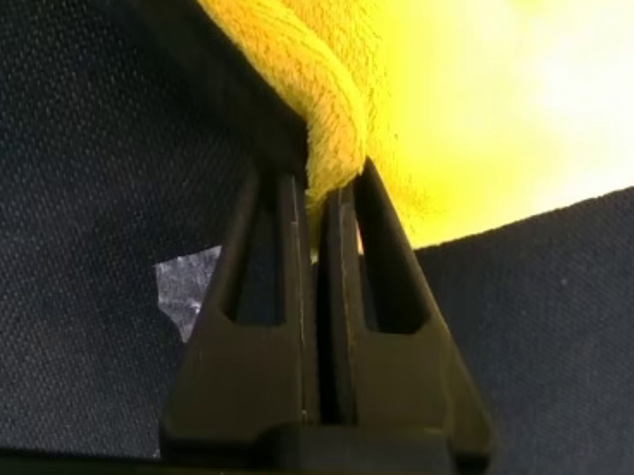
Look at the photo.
- Which sits closer to the camera, the point at (142, 276) or the point at (502, 203), in this frame? Tell me briefly.
- Going with the point at (142, 276).
- Which sits closer to the camera, the point at (312, 159) or the point at (545, 468), in this frame? Tell me briefly.
- Going with the point at (312, 159).
- Which sits closer to the camera, the point at (121, 384) or the point at (205, 455), in this frame? Tell me briefly.
- Going with the point at (205, 455).
- I'd like the distance from the camera to the point at (121, 451). Give it in inches. Tell me briefly.
- Depth: 5.9 inches.
- Next, the distance between the point at (142, 276) and the point at (545, 468). Give it in inches. Tell me briefly.
- Roughly 6.9 inches in a straight line.
